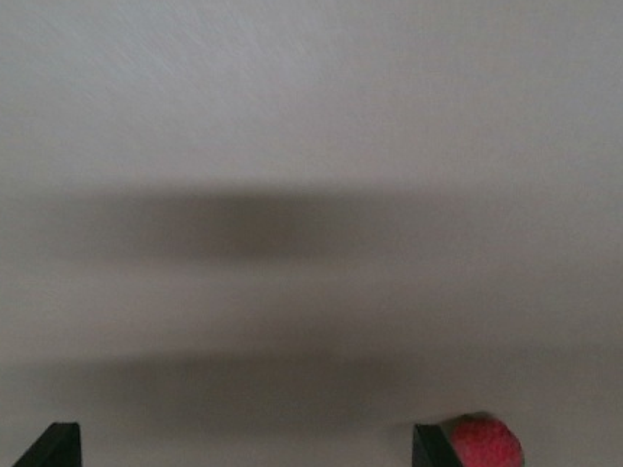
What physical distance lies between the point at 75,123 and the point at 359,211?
0.119 metres

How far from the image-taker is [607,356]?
266mm

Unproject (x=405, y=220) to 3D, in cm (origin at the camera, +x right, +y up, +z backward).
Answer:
(4.0, 0.6, -24.0)

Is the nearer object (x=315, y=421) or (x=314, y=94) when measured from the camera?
(x=314, y=94)

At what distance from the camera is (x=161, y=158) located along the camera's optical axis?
220 mm

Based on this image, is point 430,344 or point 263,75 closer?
point 263,75

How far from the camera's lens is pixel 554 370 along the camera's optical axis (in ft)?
0.866

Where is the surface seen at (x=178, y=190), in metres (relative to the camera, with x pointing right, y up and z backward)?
(-0.054, 0.018, -0.224)

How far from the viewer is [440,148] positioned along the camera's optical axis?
23.6 centimetres

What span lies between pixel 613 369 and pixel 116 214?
0.772 ft

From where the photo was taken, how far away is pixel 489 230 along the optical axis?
0.246 metres

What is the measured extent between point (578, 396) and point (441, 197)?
0.119 m

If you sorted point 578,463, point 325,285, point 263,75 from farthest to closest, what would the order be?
point 578,463, point 325,285, point 263,75

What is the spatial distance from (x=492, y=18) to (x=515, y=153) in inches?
2.23

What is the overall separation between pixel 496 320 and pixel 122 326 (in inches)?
6.43

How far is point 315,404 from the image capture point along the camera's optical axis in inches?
9.83

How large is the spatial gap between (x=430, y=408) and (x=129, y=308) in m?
0.141

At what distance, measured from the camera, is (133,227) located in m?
0.224

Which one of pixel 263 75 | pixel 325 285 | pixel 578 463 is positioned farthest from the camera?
pixel 578 463

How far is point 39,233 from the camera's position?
21.9 centimetres

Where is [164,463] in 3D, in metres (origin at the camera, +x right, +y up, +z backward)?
(-0.065, -0.102, -0.245)

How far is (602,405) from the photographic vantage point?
0.889 ft
